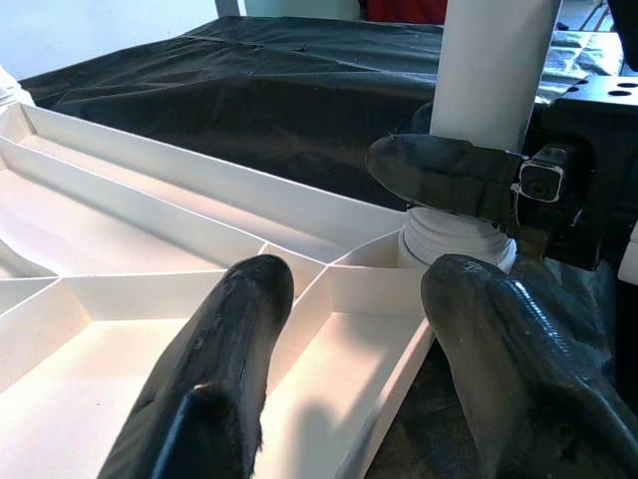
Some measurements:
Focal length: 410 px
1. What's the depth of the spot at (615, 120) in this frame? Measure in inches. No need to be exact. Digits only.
5
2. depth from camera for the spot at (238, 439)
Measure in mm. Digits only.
64
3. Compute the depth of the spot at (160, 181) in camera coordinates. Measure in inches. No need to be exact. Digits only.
12
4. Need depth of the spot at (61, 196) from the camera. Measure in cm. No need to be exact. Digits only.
29
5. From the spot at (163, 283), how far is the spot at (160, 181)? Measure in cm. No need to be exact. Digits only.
14
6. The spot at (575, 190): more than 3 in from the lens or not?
Yes
